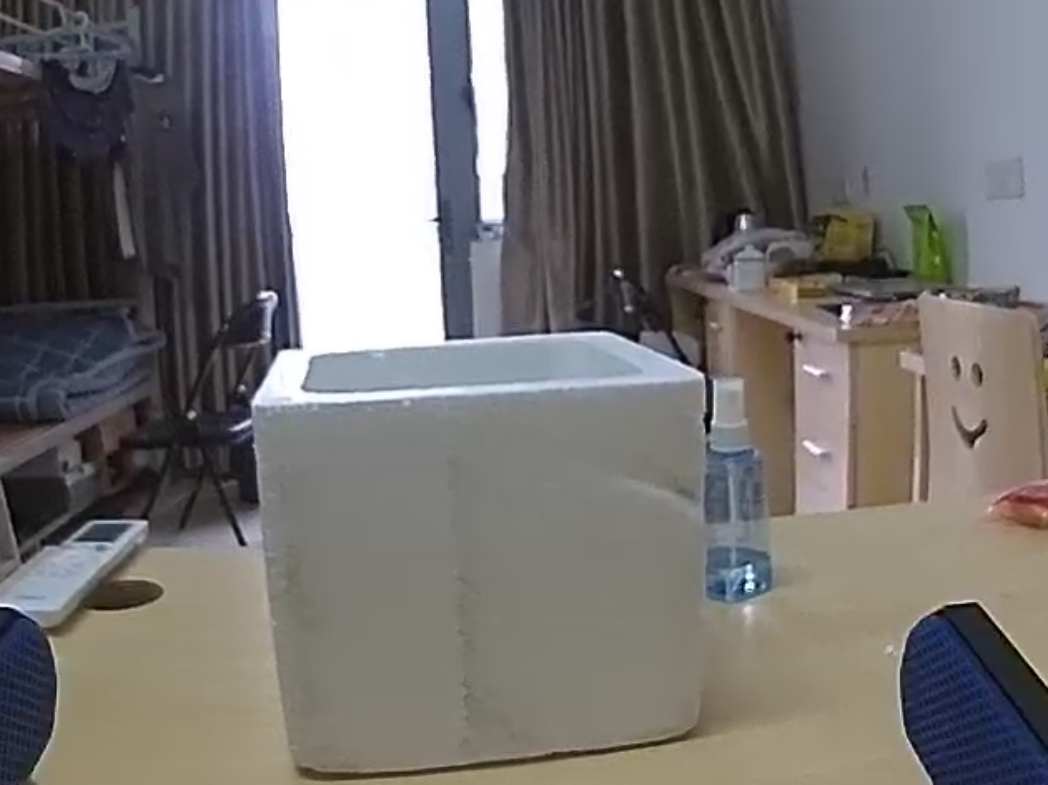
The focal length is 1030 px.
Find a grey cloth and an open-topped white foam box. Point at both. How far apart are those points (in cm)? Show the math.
Grey cloth: pixel (647, 52), depth ~ 377.4 cm
Open-topped white foam box: pixel (481, 518), depth ~ 38.8 cm
Offset in the image plane ~ 125.2 cm
Depth offset = 377.4 - 38.8 = 338.6 cm
Distance = sqrt(offset in the image plane**2 + depth offset**2) = sqrt(125.2**2 + 338.6**2) = 361.0 cm
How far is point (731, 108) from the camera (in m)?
3.777
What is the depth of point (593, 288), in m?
3.810
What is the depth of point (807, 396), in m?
2.083
